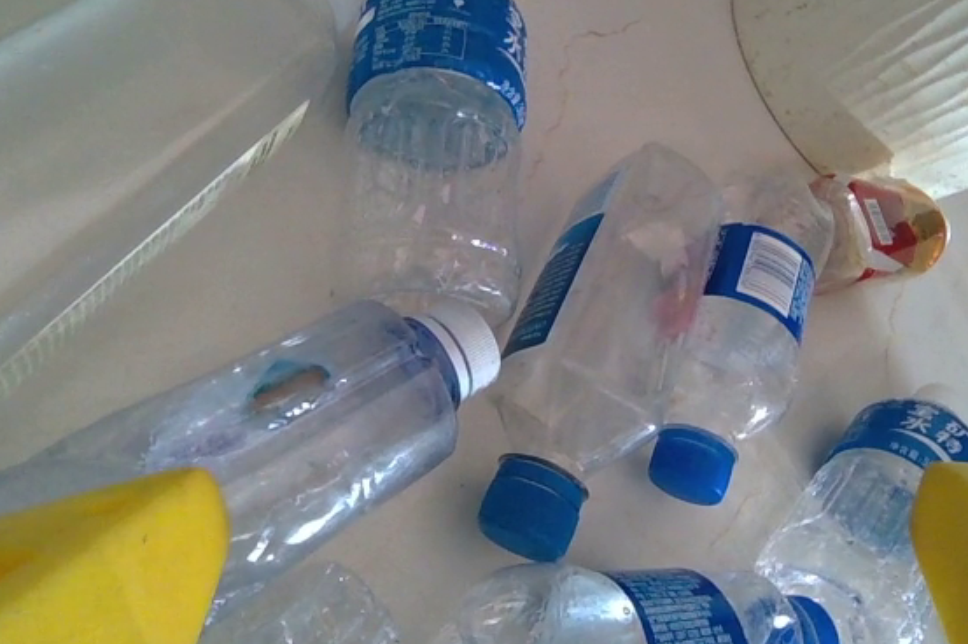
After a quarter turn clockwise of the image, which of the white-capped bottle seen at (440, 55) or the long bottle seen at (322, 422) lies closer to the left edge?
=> the long bottle
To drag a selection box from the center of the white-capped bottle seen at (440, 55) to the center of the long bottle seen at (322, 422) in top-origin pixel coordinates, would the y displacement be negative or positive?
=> positive
